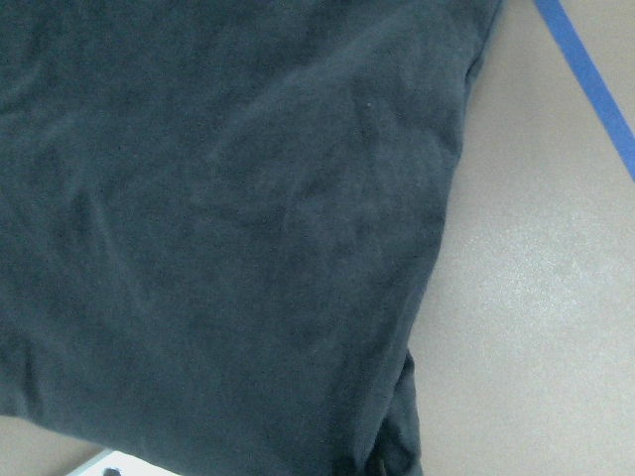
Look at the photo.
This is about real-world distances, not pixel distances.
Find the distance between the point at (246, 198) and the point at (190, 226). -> 0.030 metres.
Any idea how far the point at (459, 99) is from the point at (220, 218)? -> 0.124 metres.
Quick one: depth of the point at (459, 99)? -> 0.209 metres.
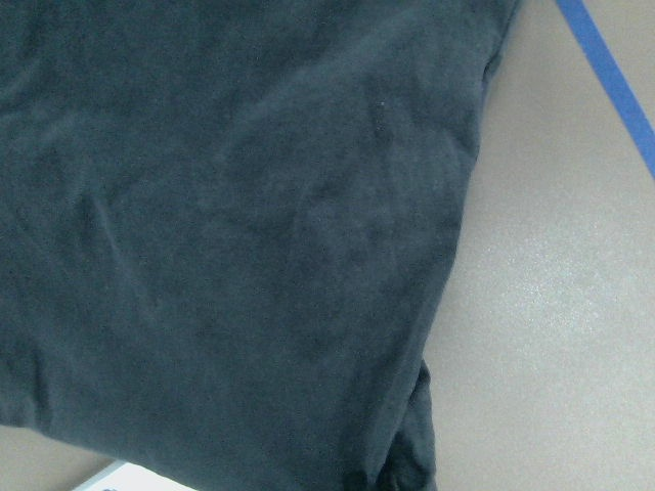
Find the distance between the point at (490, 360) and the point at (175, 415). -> 0.152 metres.
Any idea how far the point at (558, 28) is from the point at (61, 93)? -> 0.225 metres.
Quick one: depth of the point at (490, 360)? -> 0.234 metres.
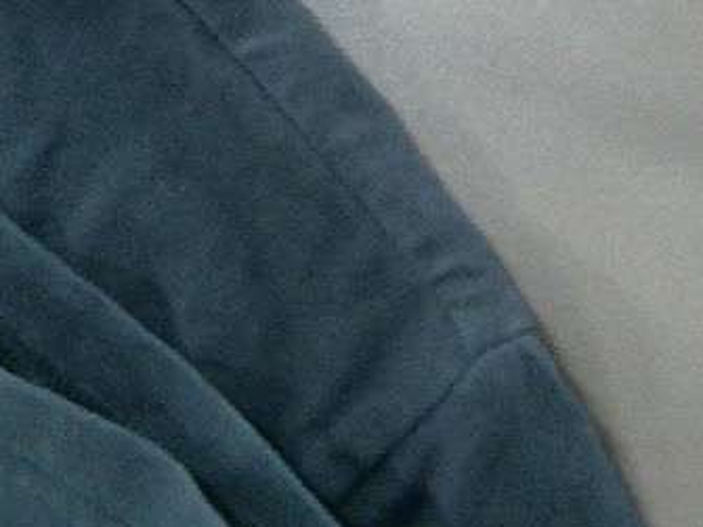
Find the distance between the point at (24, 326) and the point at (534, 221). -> 0.096 metres.
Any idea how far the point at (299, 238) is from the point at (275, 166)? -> 0.013 metres.
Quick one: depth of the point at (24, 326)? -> 0.186 metres.
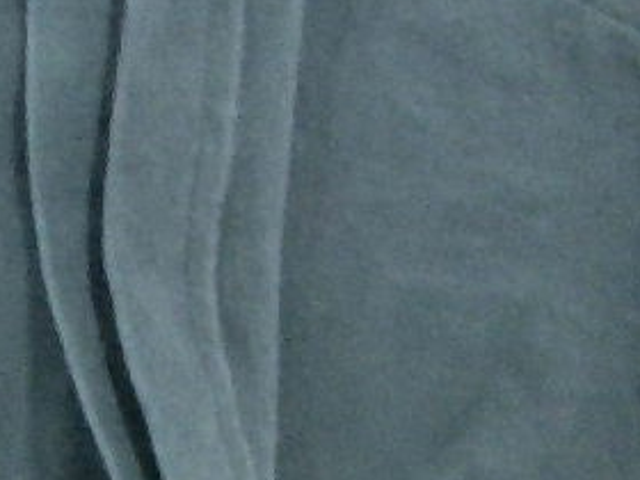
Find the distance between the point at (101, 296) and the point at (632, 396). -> 0.102 metres.
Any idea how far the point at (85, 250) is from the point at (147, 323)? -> 0.016 metres.
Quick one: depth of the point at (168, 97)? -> 0.182 metres.
